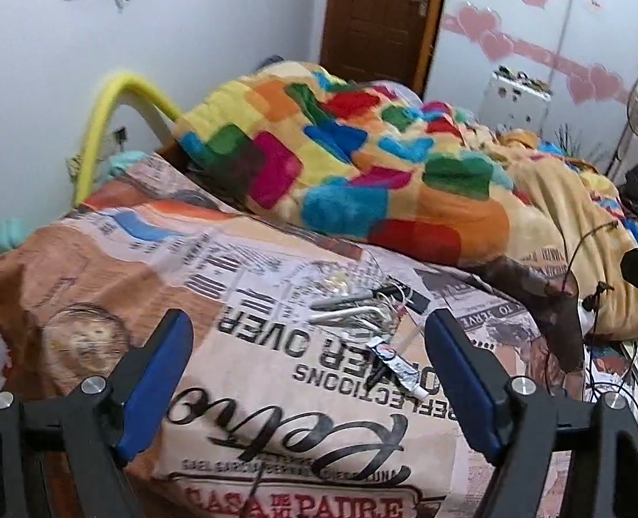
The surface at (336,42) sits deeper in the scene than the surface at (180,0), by 1387 mm.
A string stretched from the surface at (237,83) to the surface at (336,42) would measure 2192 mm.
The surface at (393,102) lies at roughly 953 mm from the camera.
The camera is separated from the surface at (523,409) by 72 mm.
